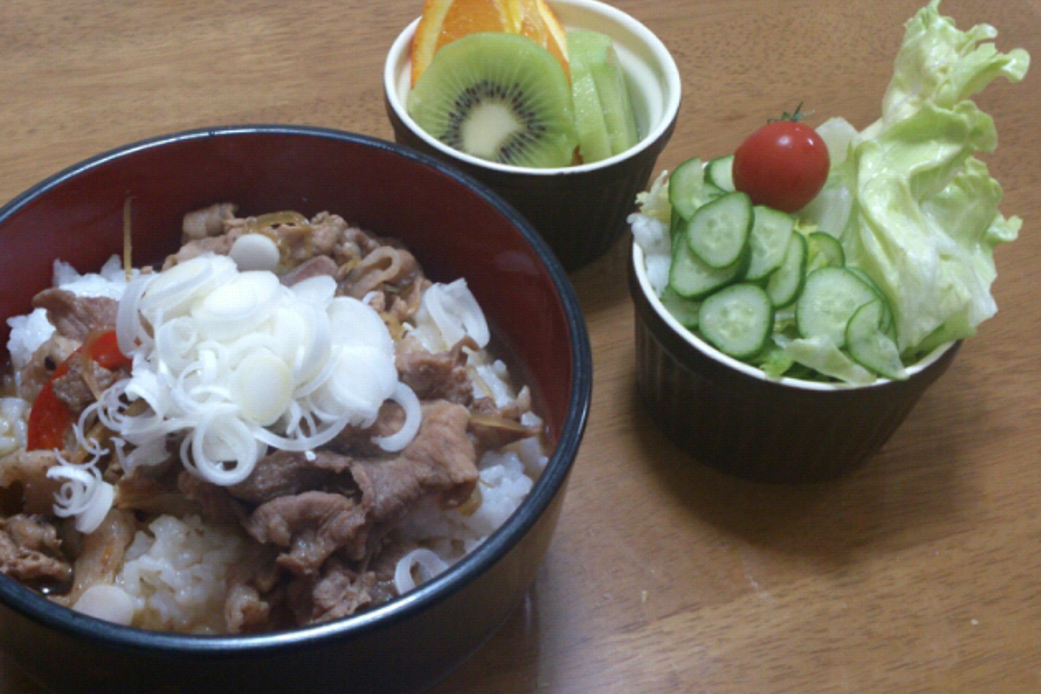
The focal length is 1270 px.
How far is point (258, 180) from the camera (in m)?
0.34
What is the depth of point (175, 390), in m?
0.27
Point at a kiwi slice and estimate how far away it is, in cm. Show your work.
Location: (498, 101)
Edge pixels: (423, 75), (574, 128)
Apparent span = √((574 − 423)² + (128 − 75)²) = 160 px
Real span ≈ 4.6 cm
Depth = focal length × real span ÷ apparent span = 1270 × 4.6 ÷ 160 = 36.5 cm
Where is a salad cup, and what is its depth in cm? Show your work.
Location: (760, 402)
Edge pixels: (638, 369), (889, 435)
Apparent span = √((889 − 638)² + (435 − 369)²) = 260 px
Real span ≈ 6.6 cm
Depth = focal length × real span ÷ apparent span = 1270 × 6.6 ÷ 260 = 32.2 cm
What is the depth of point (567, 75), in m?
0.37
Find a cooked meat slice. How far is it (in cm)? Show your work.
Location: (422, 465)
Edge pixels: (364, 508), (470, 417)
Apparent span = √((470 − 364)² + (508 − 417)²) = 140 px
Real span ≈ 3.0 cm
Depth = focal length × real span ÷ apparent span = 1270 × 3.0 ÷ 140 = 27.2 cm
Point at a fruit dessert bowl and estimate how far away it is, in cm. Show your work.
Location: (565, 189)
Edge pixels: (400, 142), (674, 123)
Apparent span = √((674 − 400)² + (142 − 123)²) = 275 px
Real span ≈ 8.0 cm
Depth = focal length × real span ÷ apparent span = 1270 × 8.0 ÷ 275 = 36.9 cm
